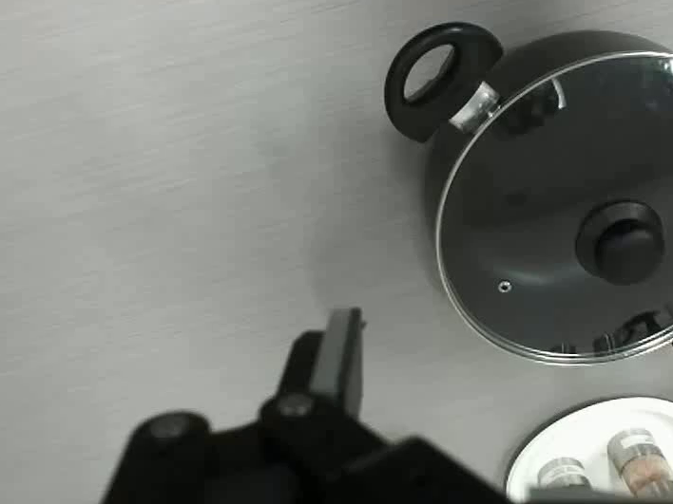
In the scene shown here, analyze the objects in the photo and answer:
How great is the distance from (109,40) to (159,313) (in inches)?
9.42

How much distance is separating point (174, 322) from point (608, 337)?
0.379m

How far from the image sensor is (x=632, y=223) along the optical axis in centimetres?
44.1

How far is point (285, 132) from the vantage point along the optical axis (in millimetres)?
561

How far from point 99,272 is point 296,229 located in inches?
6.77

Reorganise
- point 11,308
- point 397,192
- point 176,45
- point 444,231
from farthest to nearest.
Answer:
1. point 11,308
2. point 397,192
3. point 176,45
4. point 444,231

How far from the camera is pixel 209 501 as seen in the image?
106 millimetres

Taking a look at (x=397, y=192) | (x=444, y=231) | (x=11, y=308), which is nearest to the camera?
(x=444, y=231)

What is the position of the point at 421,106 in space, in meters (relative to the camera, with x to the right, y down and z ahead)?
(0.055, -0.093, 0.442)

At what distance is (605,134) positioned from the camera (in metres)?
0.443

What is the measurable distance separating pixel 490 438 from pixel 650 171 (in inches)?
14.90

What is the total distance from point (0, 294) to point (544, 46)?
1.614 ft

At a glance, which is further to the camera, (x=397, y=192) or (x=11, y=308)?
(x=11, y=308)

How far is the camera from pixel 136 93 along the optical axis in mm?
546

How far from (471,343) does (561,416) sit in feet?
0.481

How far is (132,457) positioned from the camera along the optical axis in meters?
0.106

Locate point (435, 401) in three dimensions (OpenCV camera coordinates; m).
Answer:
(0.101, 0.153, 0.703)

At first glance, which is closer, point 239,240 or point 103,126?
point 103,126

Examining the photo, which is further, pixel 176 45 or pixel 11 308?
pixel 11 308

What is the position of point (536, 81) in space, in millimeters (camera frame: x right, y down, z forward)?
(127, -109, 431)

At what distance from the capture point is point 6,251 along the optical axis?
0.614 meters

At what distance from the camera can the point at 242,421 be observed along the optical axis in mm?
710

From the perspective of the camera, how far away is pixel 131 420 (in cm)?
70.8
